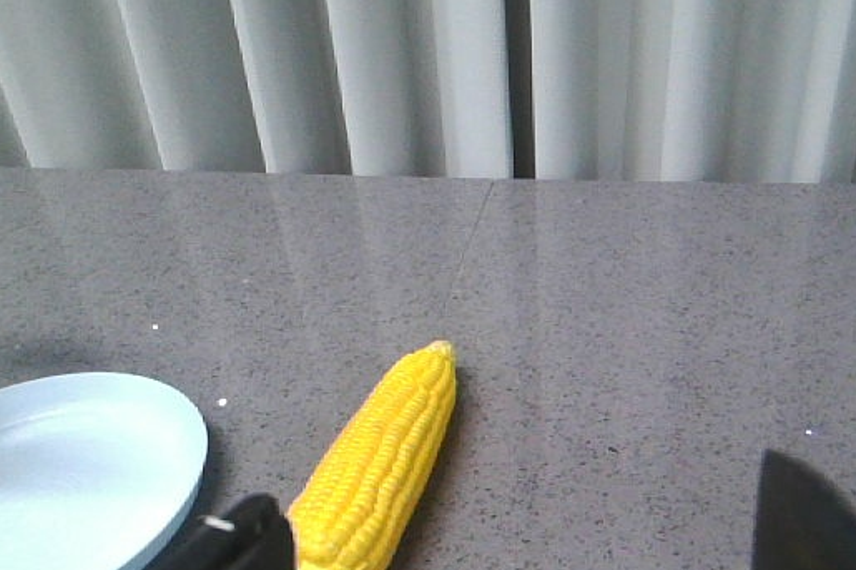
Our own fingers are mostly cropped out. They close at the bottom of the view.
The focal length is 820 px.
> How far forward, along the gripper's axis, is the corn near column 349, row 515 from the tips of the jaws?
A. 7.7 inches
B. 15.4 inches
A
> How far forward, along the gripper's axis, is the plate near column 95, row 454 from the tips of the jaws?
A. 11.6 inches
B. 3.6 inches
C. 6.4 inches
A
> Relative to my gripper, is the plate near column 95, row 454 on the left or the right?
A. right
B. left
B
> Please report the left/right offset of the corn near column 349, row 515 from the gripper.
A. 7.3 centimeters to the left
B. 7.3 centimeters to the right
A
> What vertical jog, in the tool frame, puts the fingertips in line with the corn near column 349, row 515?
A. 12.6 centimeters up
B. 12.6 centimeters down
B
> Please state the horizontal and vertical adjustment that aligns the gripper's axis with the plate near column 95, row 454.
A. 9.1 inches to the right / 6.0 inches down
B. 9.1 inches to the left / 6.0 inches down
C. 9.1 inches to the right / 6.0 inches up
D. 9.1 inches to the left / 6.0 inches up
B
